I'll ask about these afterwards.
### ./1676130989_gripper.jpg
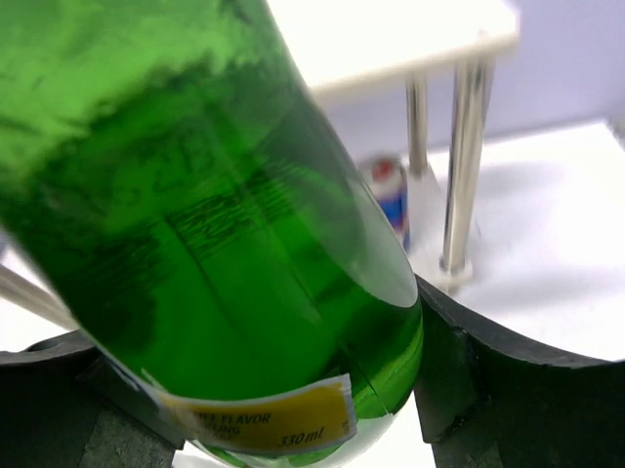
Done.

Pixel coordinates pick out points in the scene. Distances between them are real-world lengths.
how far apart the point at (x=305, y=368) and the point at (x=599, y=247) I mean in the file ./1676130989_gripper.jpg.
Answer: 56 cm.
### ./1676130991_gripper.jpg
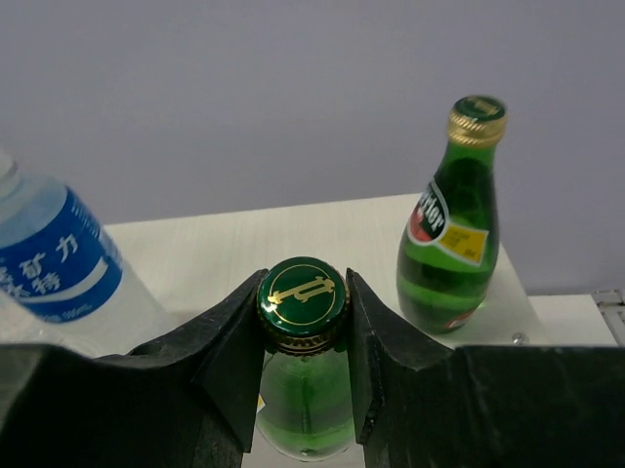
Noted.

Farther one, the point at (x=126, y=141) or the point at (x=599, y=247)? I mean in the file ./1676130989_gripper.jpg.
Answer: The point at (x=599, y=247).
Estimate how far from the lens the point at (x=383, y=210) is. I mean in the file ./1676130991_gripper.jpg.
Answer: 41 cm.
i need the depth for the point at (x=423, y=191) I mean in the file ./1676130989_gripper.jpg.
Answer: 52 cm.
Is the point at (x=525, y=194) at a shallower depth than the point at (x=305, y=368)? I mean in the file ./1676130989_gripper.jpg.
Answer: No.
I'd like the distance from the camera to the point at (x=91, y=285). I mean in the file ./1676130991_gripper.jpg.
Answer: 23 cm.
